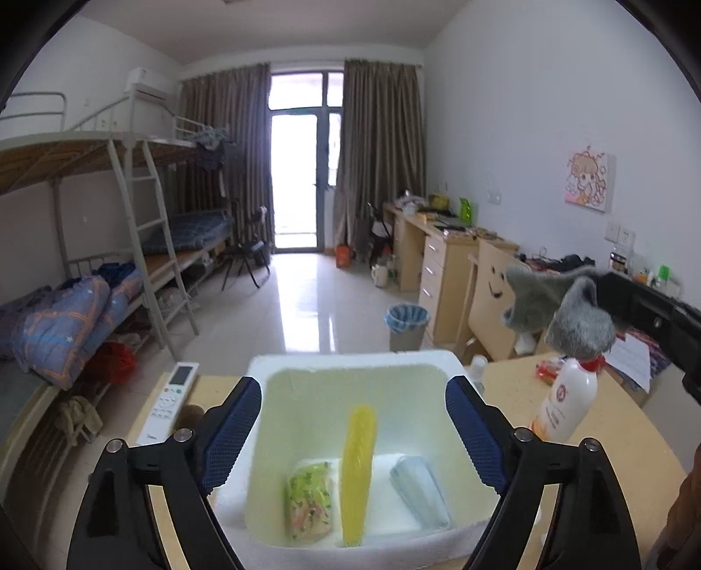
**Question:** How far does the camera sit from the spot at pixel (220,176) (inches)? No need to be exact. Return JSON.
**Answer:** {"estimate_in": 99}

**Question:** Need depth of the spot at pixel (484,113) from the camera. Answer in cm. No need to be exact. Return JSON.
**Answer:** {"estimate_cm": 159}

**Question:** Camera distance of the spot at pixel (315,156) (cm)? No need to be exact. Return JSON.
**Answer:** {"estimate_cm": 310}

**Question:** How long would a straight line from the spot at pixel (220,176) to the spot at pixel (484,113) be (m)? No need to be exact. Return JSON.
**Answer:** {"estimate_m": 2.70}

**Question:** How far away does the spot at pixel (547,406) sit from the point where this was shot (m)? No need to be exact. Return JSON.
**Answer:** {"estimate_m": 0.26}

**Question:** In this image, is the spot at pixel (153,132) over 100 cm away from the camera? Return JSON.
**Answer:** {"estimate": true}

